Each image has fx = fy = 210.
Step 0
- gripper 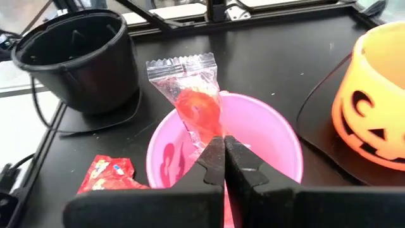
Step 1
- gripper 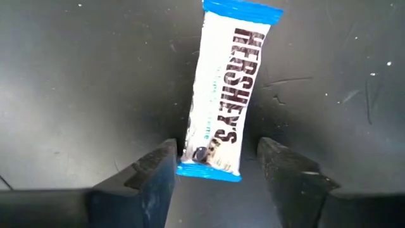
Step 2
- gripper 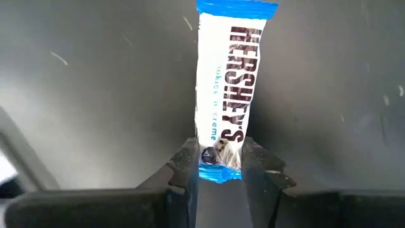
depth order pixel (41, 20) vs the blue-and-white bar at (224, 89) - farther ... pixel (41, 20)
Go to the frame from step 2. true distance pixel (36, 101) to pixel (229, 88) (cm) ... 13
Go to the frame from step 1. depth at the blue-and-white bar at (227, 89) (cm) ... 9
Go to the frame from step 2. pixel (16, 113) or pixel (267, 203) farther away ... pixel (16, 113)
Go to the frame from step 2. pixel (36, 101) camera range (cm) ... 13
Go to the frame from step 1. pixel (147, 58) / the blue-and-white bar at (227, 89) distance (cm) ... 4
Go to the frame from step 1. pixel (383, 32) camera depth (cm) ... 9
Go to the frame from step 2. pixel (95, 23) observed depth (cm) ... 12
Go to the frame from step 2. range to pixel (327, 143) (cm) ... 11
